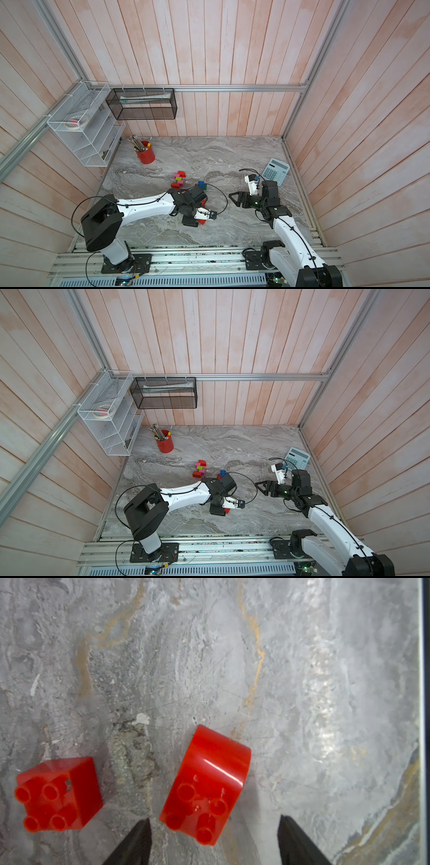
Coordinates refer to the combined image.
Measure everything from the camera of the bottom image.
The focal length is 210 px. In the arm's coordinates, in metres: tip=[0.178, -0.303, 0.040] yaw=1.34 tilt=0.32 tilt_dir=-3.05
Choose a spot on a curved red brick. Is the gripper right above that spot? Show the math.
Curved red brick: pixel (206, 786)
Spot straight below the gripper: (215, 827)
Error right in the picture ≈ -0.003 m
Error up in the picture ≈ 0.019 m
Picture right, in the arm's axes = (cos(yaw), sin(yaw)) = (cos(1.34), sin(1.34)) = (0.229, 0.973)
Picture up, in the arm's axes = (-sin(yaw), cos(yaw)) = (-0.973, 0.229)
Move = error right · picture right + error up · picture up = -0.003 · (0.229, 0.973) + 0.019 · (-0.973, 0.229) = (-0.019, 0.001) m
Goal = tip + move = (0.178, -0.303) + (-0.019, 0.001) = (0.159, -0.302) m
Distance to move = √((-0.019)² + 0.001²) = 0.019 m
Lined up (within 0.02 m)? 0.019 < 0.02, so yes
